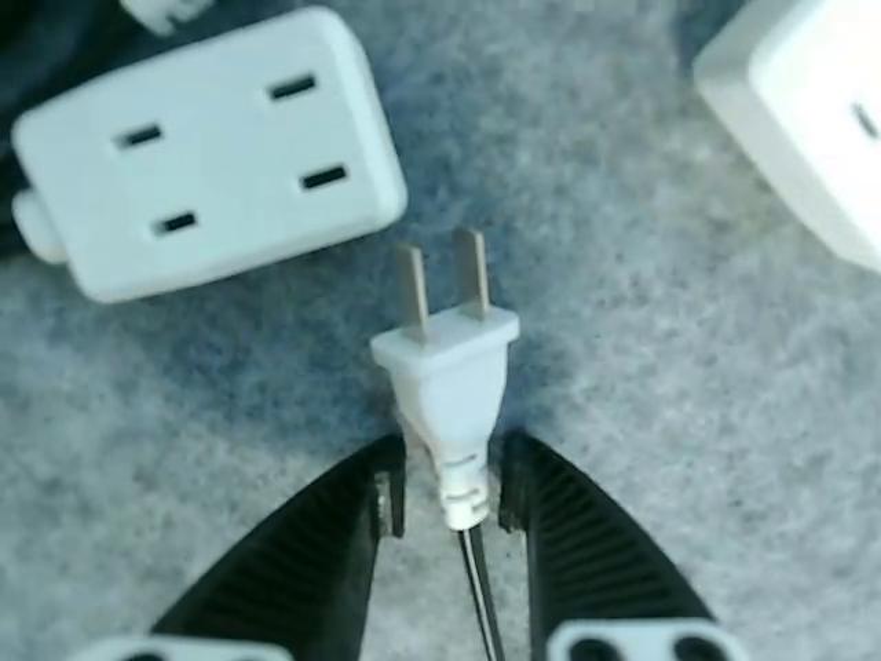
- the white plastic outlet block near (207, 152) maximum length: 5.9 cm.
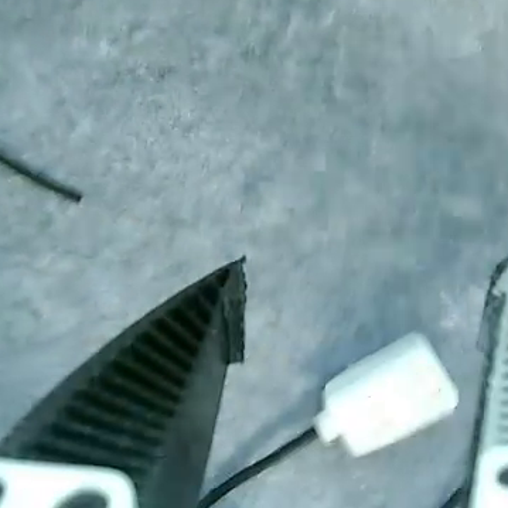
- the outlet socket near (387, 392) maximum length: 6.0 cm.
